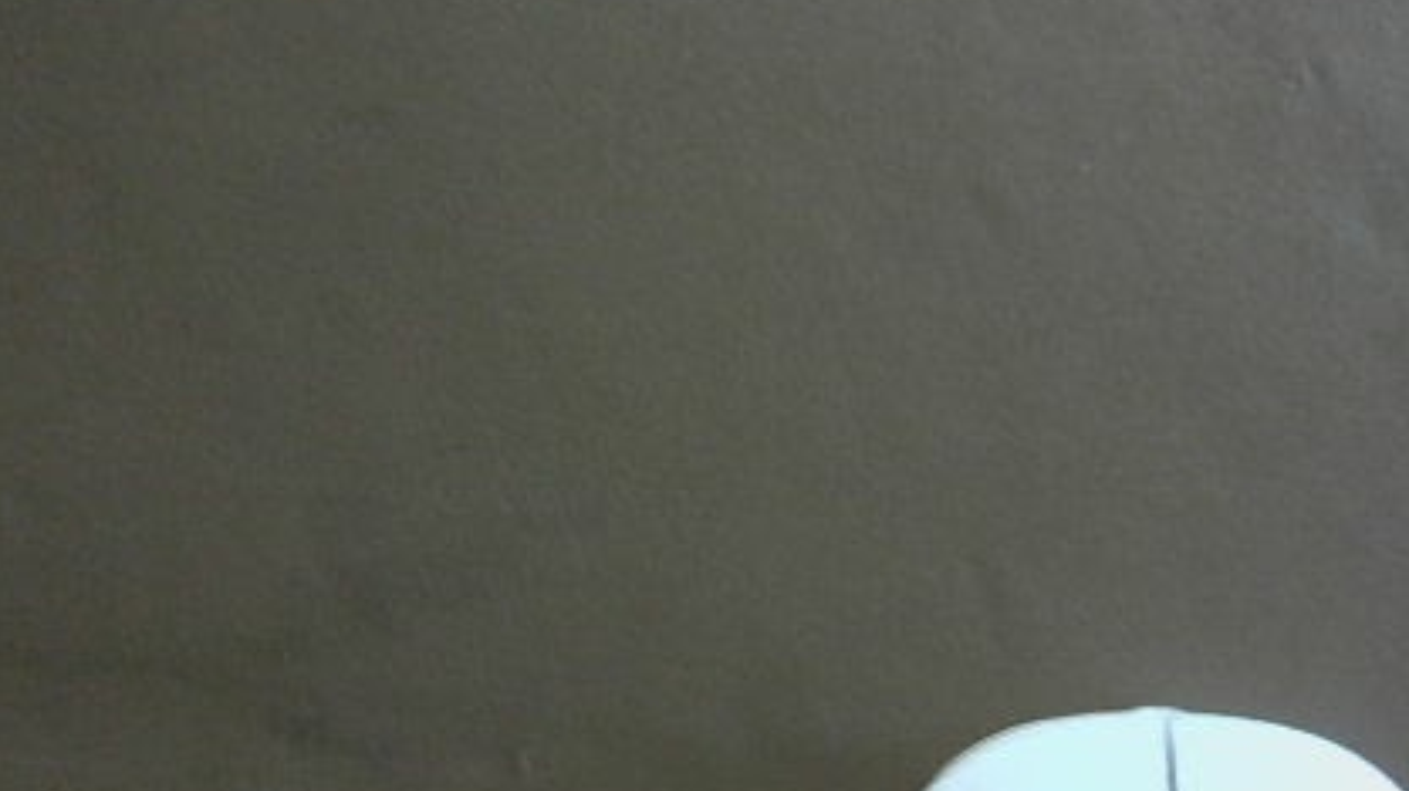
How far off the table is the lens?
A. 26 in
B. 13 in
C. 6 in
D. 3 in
C. 6 in

